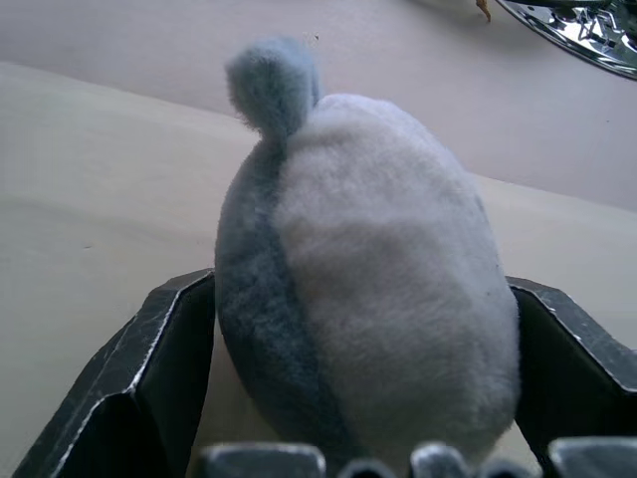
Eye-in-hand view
At which pixel can you see the pale grey plush toy, and how far away, in cm?
(368, 279), 6.8 cm

